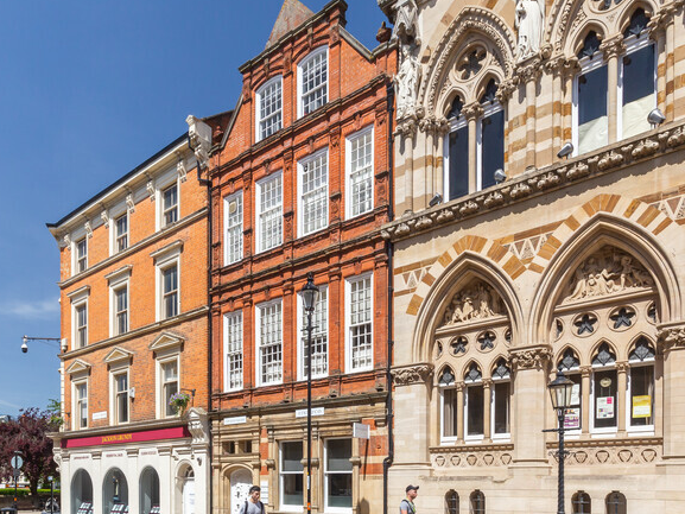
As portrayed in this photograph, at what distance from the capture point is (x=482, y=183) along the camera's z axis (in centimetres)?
1874

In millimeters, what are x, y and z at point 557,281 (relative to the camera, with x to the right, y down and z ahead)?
(4378, 511, 16297)

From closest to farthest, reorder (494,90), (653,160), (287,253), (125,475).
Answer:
(653,160)
(494,90)
(287,253)
(125,475)

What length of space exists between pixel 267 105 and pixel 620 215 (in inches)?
527

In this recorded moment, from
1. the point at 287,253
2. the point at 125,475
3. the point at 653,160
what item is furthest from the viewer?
the point at 125,475

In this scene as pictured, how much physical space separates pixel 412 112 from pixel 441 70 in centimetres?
122

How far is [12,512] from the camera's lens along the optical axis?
102ft

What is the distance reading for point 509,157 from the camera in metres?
17.6

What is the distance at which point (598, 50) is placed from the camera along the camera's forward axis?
16569 millimetres

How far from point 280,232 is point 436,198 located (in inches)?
252

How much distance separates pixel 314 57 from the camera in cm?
2366

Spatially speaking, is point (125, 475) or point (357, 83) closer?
point (357, 83)

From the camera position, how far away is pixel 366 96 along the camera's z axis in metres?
21.4

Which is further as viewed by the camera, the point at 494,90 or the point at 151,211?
the point at 151,211

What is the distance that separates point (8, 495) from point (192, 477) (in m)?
43.1

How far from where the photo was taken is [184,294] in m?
27.7

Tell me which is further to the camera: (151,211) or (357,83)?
(151,211)

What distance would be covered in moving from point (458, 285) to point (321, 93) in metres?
8.08

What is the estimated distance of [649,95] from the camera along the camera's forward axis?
15.7 m

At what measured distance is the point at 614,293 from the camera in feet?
50.9

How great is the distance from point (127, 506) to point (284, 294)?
12559 mm

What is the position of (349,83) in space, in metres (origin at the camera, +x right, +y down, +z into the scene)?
(0.19, -4.87, 22.10)

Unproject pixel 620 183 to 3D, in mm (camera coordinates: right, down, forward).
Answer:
(5306, -1408, 15361)
